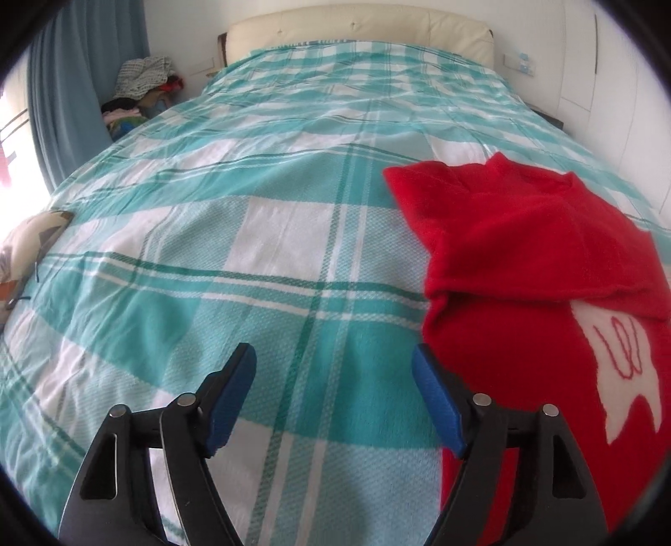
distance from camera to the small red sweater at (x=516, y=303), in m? Roughly 0.134 meters.
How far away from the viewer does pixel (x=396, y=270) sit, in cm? About 17.3 centimeters.
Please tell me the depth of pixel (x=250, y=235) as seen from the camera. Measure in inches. It's roughly 7.9 inches from the lens.
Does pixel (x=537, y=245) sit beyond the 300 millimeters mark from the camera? No
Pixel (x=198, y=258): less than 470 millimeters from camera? Yes
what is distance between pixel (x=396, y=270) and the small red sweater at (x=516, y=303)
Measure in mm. That's roughly 85 millimeters.
